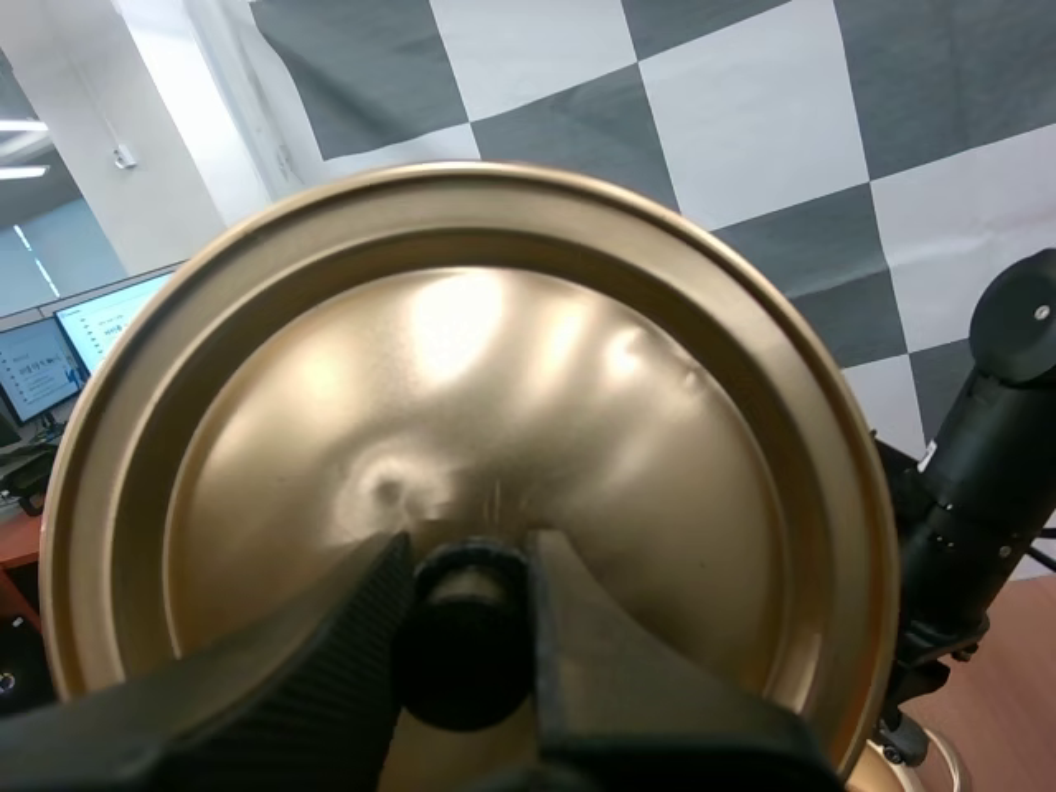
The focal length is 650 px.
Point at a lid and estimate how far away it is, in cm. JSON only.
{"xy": [449, 350], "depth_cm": 14.2}
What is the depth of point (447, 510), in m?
0.140
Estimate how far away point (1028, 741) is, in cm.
46.3
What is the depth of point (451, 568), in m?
0.120
